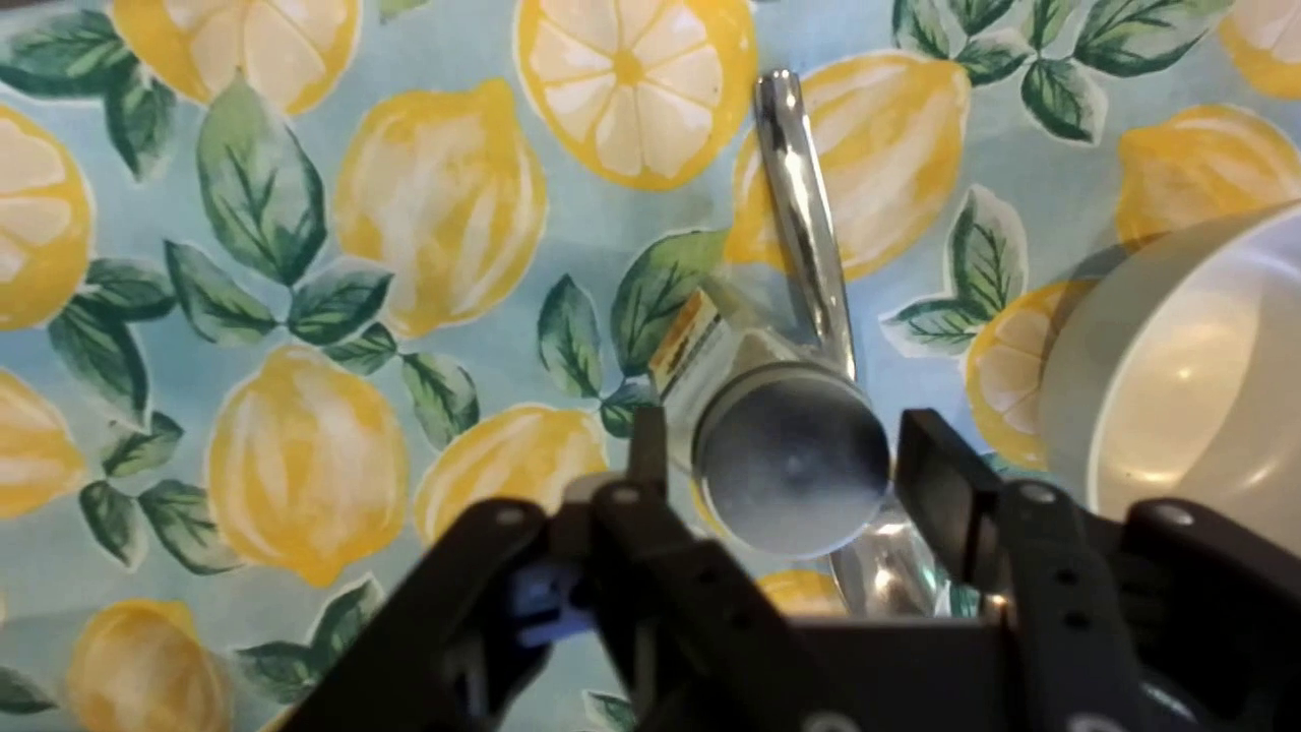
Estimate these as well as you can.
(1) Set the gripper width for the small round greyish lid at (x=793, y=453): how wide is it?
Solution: 4.2 centimeters.
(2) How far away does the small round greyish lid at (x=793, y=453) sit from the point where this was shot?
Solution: 16.6 centimeters.
